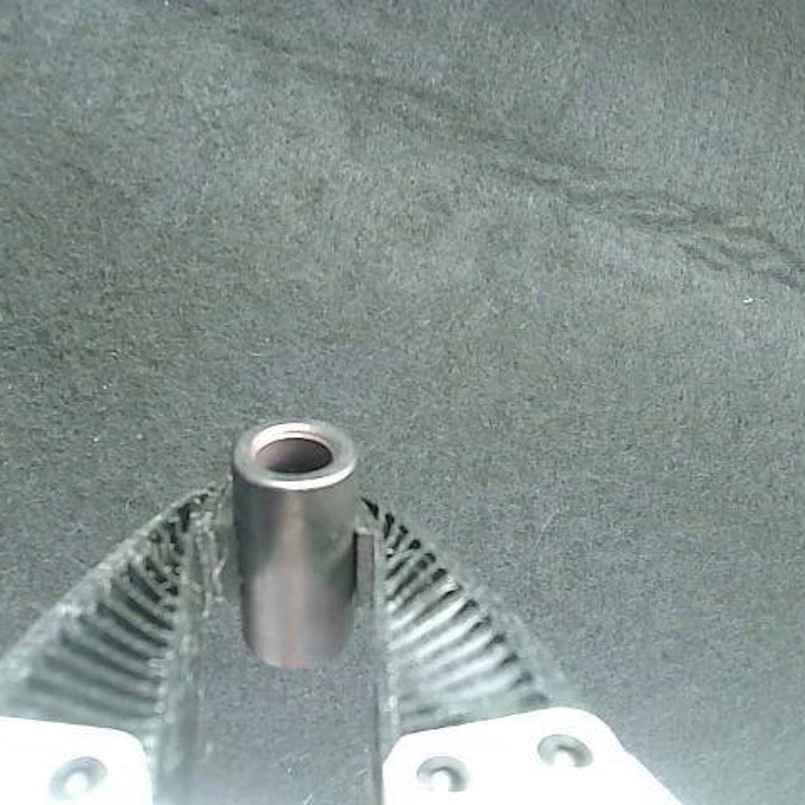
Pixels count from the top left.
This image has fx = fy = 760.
depth reading for the upright grey sleeve at (294, 555): 11.3 cm
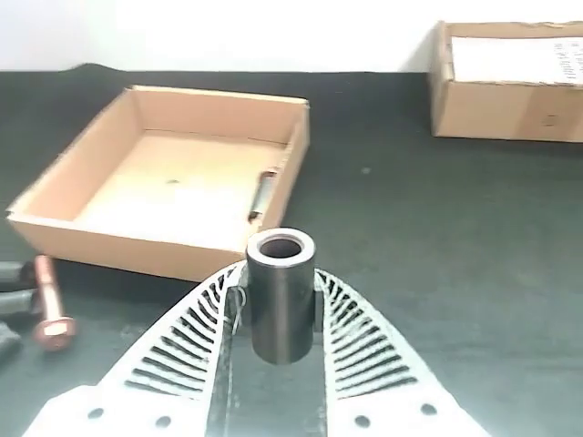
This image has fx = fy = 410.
depth reading for the dark sleeve at (280, 310): 11.4 cm
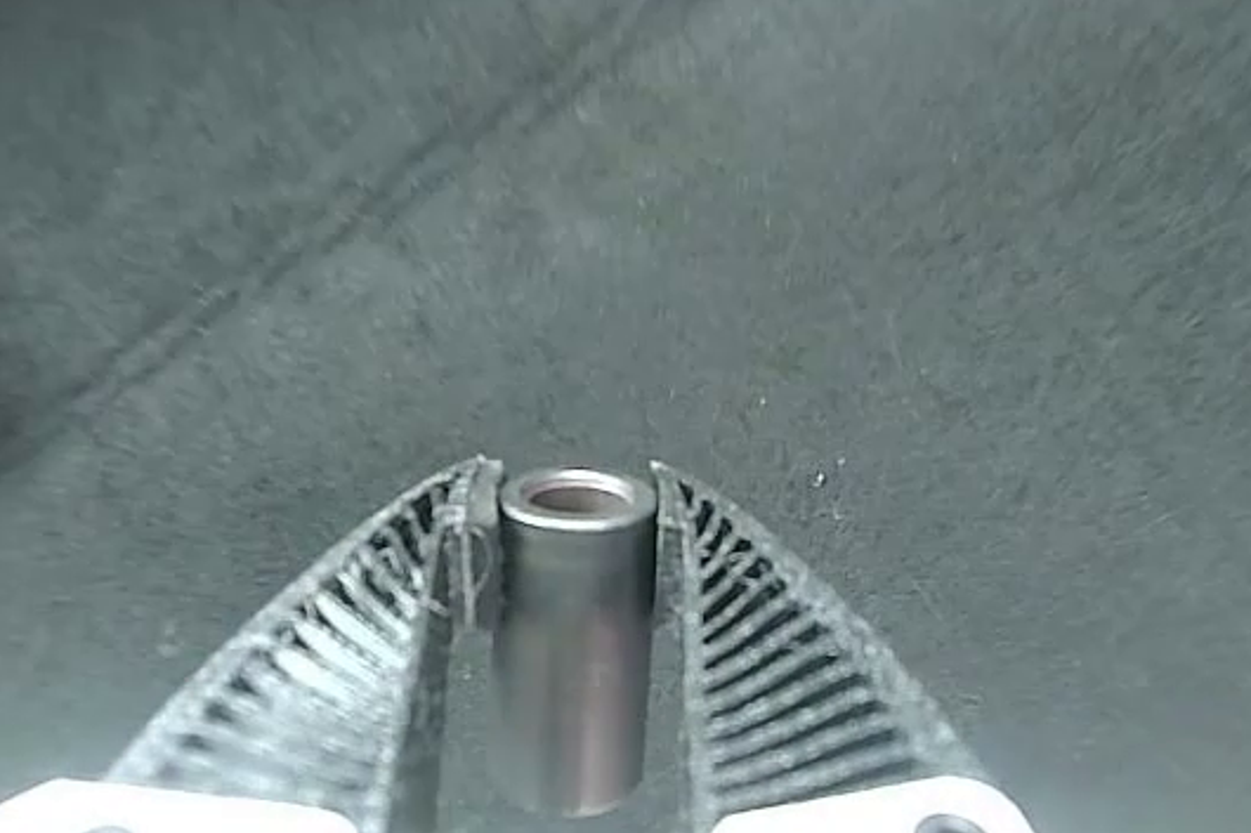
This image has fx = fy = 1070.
depth reading for the sleeve at (574, 687): 12.2 cm
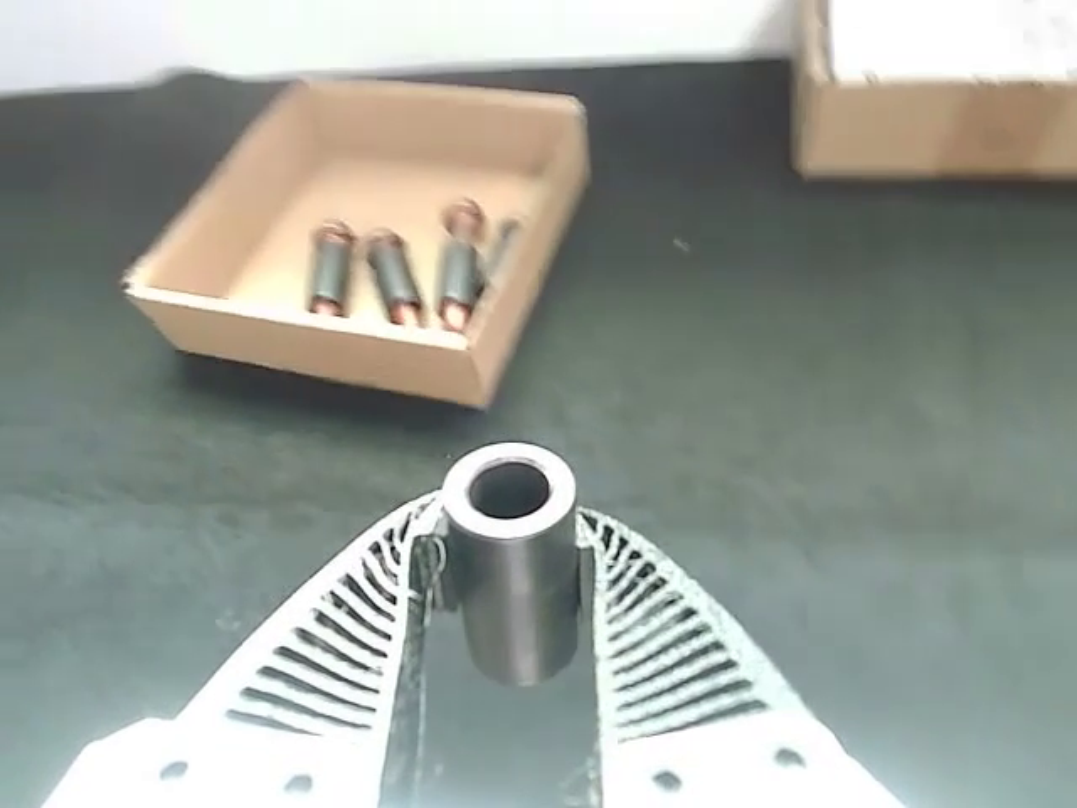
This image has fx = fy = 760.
depth reading for the grey sleeve at (510, 606): 11.9 cm
